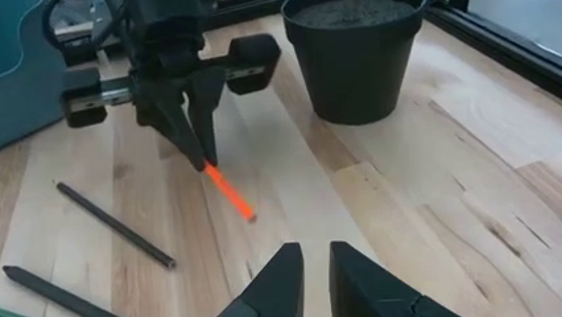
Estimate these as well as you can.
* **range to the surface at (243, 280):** 27.8 centimetres.
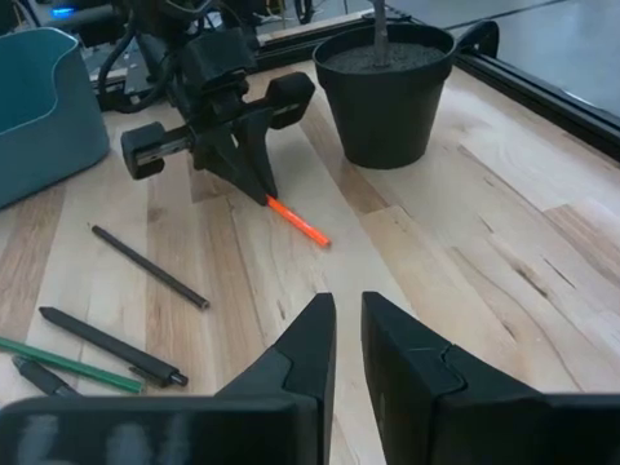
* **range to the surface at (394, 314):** 9.0 centimetres.
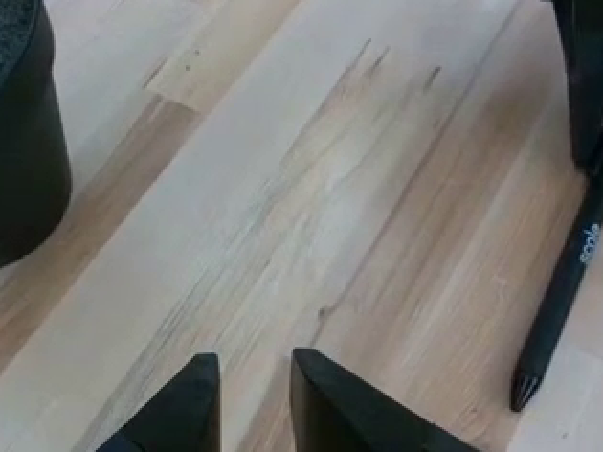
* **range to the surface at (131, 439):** 6.8 centimetres.
